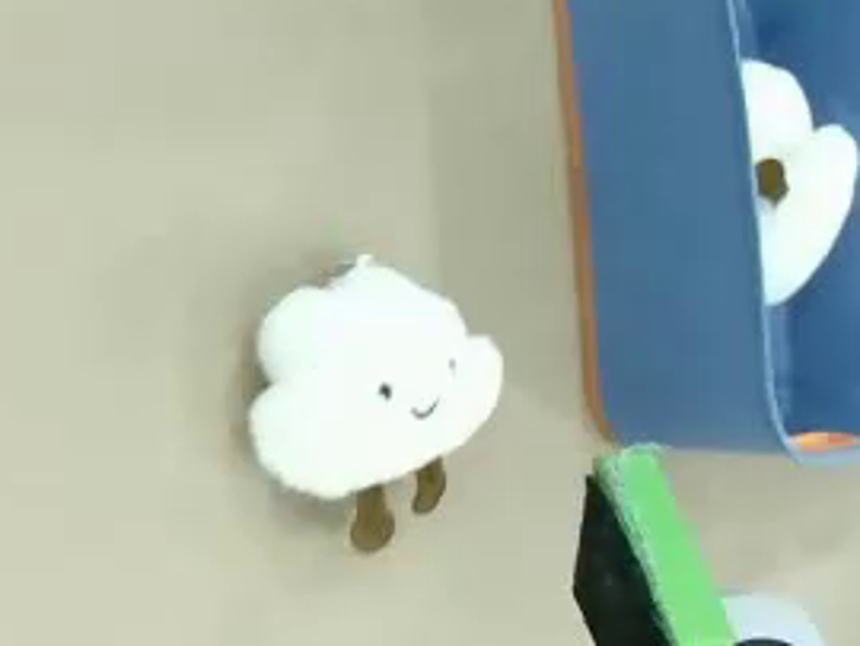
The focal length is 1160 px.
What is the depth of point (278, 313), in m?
0.377
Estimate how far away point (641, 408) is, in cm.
47.4
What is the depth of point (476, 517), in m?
0.438
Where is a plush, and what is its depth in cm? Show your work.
Pixel: (383, 386)
Opposite edges: (290, 487), (441, 298)
Size in the image = √((441 - 290)² + (487 - 298)²) = 242 px
Real size ≈ 8.4 cm
Distance = focal length × real size / size in the image = 1160 × 8.4 / 242 = 40.3 cm
